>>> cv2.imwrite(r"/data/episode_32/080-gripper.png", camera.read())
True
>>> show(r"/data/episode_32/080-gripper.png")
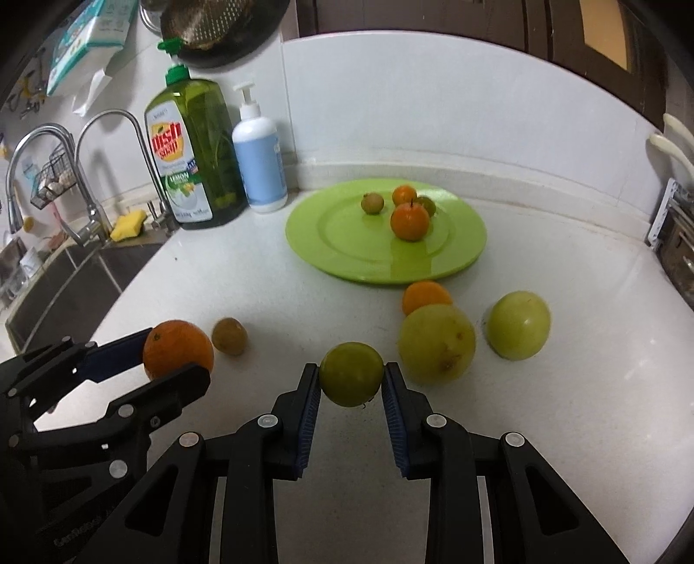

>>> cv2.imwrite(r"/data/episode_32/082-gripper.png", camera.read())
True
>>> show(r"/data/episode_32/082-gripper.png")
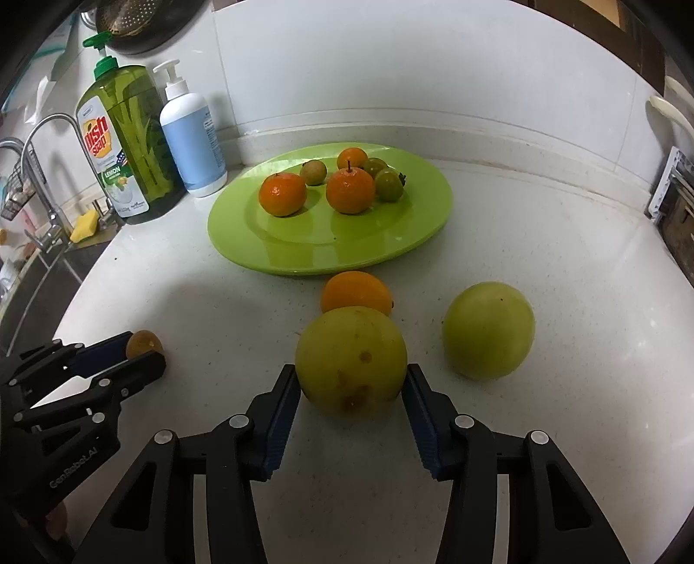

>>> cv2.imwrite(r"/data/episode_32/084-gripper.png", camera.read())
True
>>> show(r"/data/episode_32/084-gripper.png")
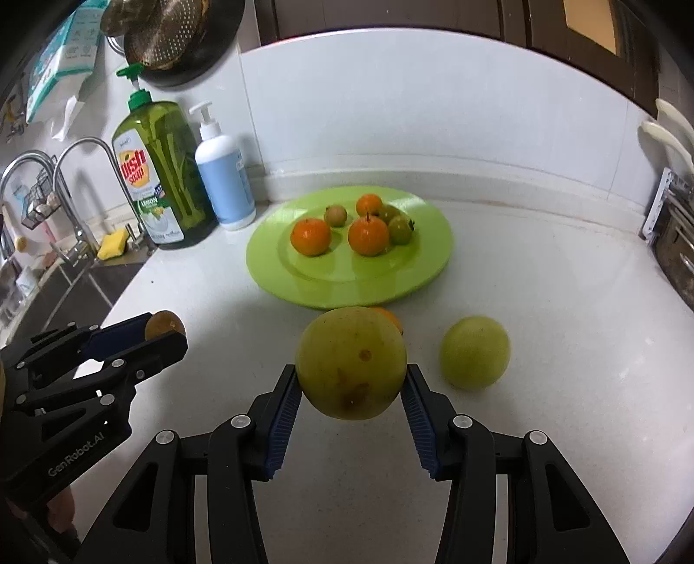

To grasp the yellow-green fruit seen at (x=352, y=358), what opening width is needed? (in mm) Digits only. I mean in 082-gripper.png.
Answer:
46
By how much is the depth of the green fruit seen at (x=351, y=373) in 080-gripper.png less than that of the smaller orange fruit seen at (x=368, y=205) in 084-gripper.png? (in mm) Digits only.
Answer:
191
